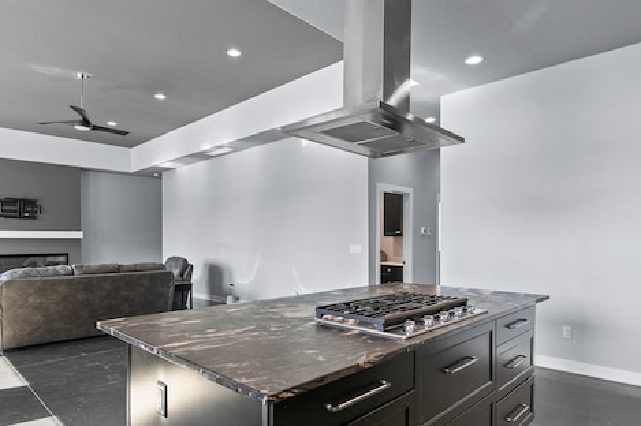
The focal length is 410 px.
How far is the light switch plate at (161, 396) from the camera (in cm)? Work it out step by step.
Edge pixels: (162, 380), (162, 417)
Physical size ~ 12.9 cm
Size in pixels = 417 - 380 = 37 px
Distance from the camera = focal length * physical size / size in pixels = 410 * 12.9 / 37 = 142.9 cm
